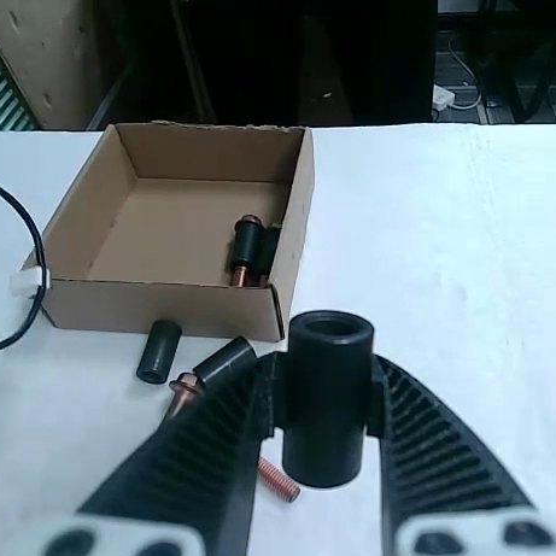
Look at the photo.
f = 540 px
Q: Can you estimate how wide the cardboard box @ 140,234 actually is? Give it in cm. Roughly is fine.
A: about 16 cm
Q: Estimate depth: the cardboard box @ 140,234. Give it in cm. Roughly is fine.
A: about 39 cm
